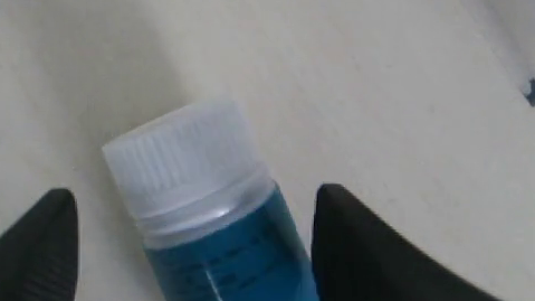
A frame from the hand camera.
How far left/right must the TCP travel to sit in line with the bottle seen at column 206, row 204 in millimeters? Number only. Use signs: + is left. -> -2
In this picture, how far from the camera is the bottle seen at column 206, row 204 in millimeters? Number only. -> 126
